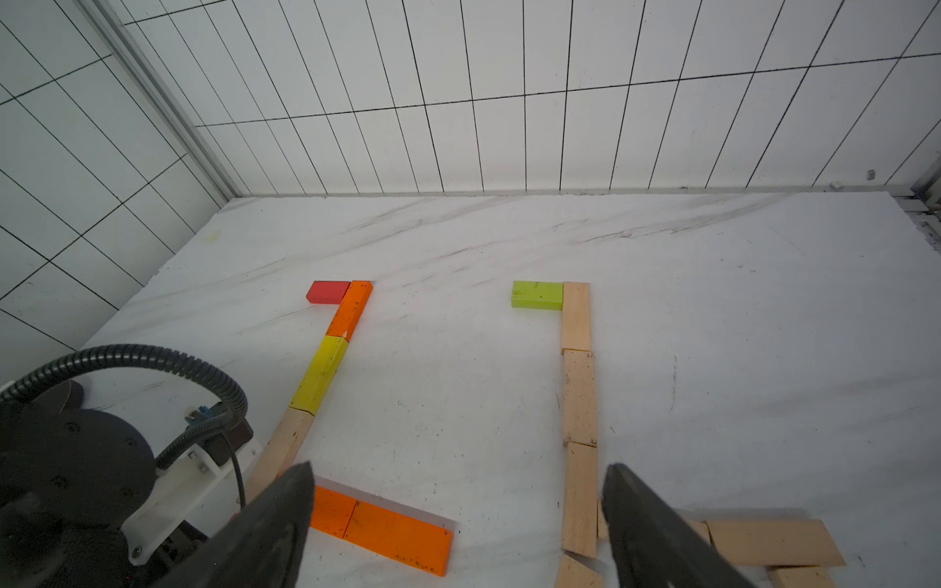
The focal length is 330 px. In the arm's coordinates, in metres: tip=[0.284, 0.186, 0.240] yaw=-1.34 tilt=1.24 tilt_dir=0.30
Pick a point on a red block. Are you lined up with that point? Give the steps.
Red block: pixel (329, 292)
Going straight down, the gripper lands at: (510, 577)
Error right in the image ≈ -0.223 m
Error up in the image ≈ 0.290 m
Image right, in the arm's axes = (cos(yaw), sin(yaw)) = (cos(-1.34), sin(-1.34)) = (0.229, -0.973)
Image up, in the arm's axes = (-sin(yaw), cos(yaw)) = (0.973, 0.229)
Move = error right · image right + error up · image up = -0.223 · (0.229, -0.973) + 0.290 · (0.973, 0.229) = (0.231, 0.283) m
Goal = tip + move = (0.284, 0.186) + (0.231, 0.283) = (0.515, 0.469) m
Length of the move = √(0.231² + 0.283²) = 0.365 m
Lined up (within 0.02 m)? 0.365 ≥ 0.02, so no
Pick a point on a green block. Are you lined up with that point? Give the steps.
Green block: pixel (537, 295)
Going straight down, the gripper lands at: (510, 577)
Error right in the image ≈ 0.058 m
Error up in the image ≈ 0.245 m
Image right, in the arm's axes = (cos(yaw), sin(yaw)) = (cos(-1.34), sin(-1.34)) = (0.229, -0.973)
Image up, in the arm's axes = (-sin(yaw), cos(yaw)) = (0.973, 0.229)
Move = error right · image right + error up · image up = 0.058 · (0.229, -0.973) + 0.245 · (0.973, 0.229) = (0.252, 0.000) m
Goal = tip + move = (0.284, 0.186) + (0.252, 0.000) = (0.536, 0.186) m
Length of the move = √(0.252² + 0.000²) = 0.252 m
Lined up (within 0.02 m)? 0.252 ≥ 0.02, so no
